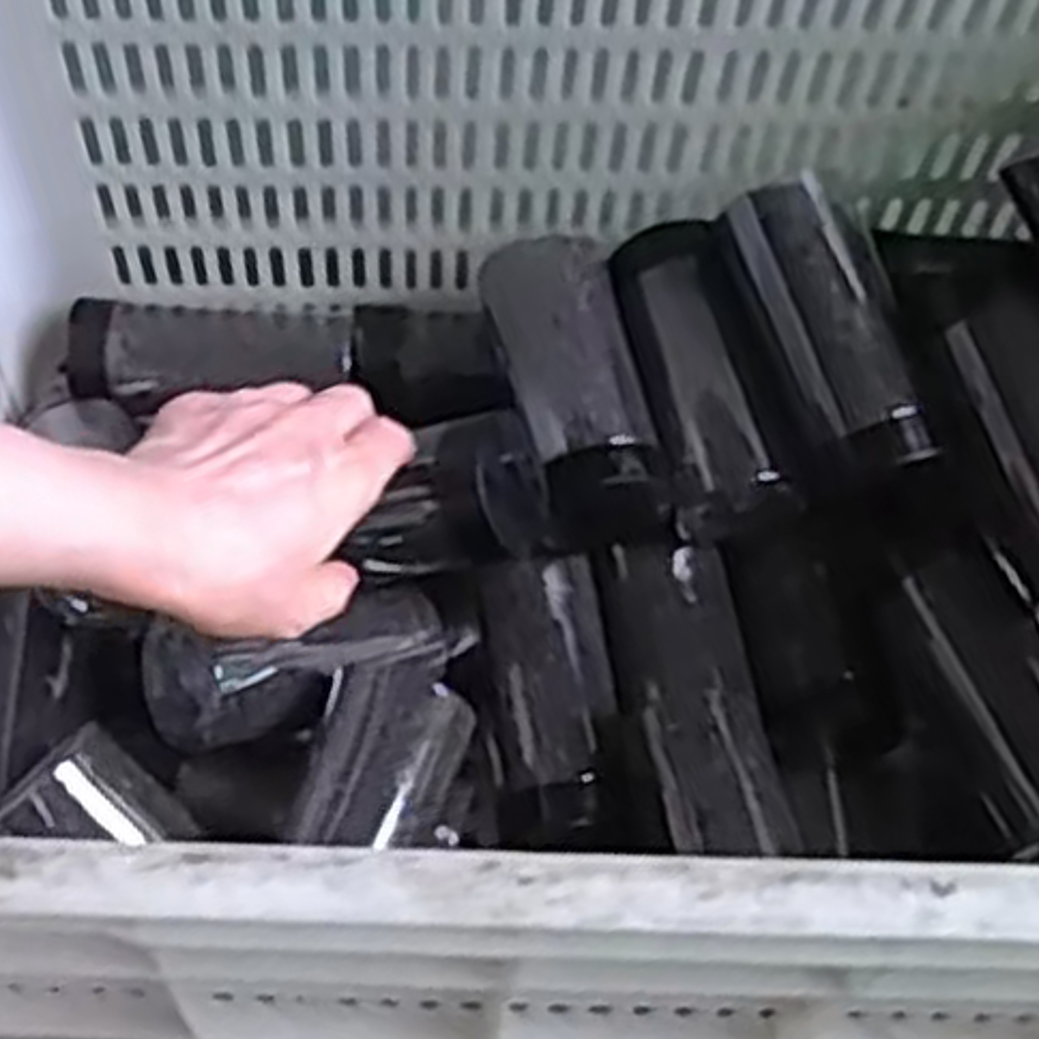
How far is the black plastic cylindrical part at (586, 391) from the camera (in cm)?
75.9
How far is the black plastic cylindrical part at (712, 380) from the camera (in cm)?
74.6
